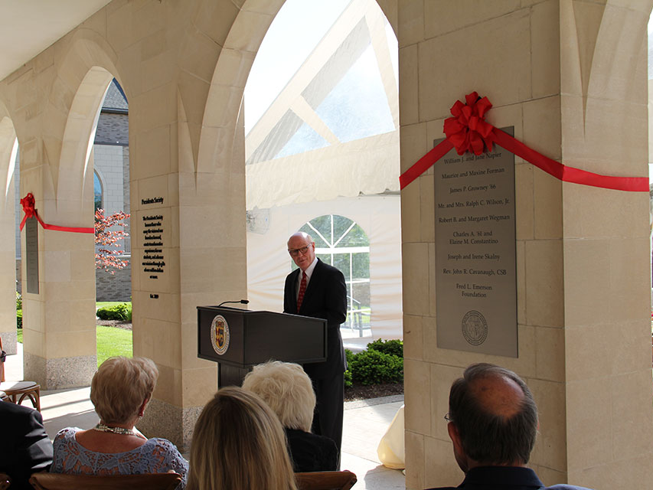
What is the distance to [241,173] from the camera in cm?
550

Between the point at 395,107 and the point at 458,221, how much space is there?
363 cm

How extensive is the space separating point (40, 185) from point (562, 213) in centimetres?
654

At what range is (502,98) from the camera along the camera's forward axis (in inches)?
111

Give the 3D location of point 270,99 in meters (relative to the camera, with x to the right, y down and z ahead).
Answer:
(-0.68, -1.75, 8.17)

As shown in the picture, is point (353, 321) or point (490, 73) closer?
point (490, 73)

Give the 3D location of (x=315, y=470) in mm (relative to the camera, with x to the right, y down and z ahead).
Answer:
(-34, 722, 2168)

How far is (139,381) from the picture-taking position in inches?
89.9

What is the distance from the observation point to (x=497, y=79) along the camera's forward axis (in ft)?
9.26

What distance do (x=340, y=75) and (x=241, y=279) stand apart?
116 inches

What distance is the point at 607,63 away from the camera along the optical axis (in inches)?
106

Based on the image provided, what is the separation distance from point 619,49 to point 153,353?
13.8ft

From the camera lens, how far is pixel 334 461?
7.26 ft

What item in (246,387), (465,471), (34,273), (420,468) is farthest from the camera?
(34,273)

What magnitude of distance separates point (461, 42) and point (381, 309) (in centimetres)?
773

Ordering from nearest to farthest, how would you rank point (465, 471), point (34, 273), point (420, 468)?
point (465, 471) → point (420, 468) → point (34, 273)

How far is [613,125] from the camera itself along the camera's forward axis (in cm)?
275

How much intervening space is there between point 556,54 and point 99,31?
4964 millimetres

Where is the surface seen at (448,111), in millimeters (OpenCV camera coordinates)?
(545, -598, 3043)

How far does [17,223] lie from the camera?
13.8m

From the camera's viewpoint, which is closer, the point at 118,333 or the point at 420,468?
the point at 420,468

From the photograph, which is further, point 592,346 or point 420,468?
point 420,468

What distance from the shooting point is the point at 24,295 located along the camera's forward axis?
8.28 metres
